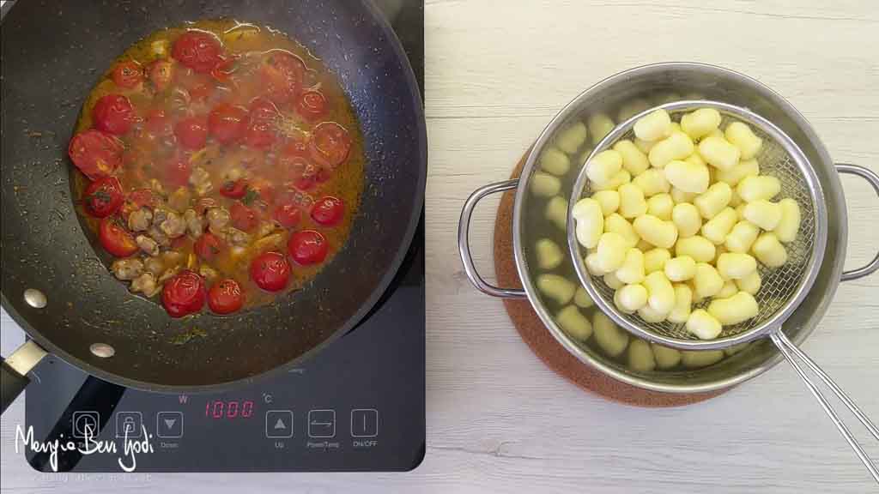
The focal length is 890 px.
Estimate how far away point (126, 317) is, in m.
0.625
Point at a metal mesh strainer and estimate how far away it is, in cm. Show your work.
Pixel: (772, 280)
Opposite edges: (618, 323), (813, 171)
Span in pixels = √((813 - 618)² + (323 - 171)²) = 247 px
True span ≈ 15.9 cm
Distance = focal length × true span / span in pixels = 890 × 15.9 / 247 = 57.3 cm
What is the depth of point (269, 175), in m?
0.634
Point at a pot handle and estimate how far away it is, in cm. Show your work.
Pixel: (467, 241)
Opposite edges: (478, 188), (487, 293)
Span in pixels = √((487 - 478)² + (293 - 188)²) = 105 px
True span ≈ 6.6 cm
Distance = focal length × true span / span in pixels = 890 × 6.6 / 105 = 55.9 cm
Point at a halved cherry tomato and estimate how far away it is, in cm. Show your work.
Pixel: (96, 153)
Opposite edges: (69, 145), (121, 162)
Span in pixels = √((121 - 69)² + (162 - 145)²) = 55 px
True span ≈ 3.8 cm
Distance = focal length × true span / span in pixels = 890 × 3.8 / 55 = 61.5 cm
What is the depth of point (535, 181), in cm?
56.9
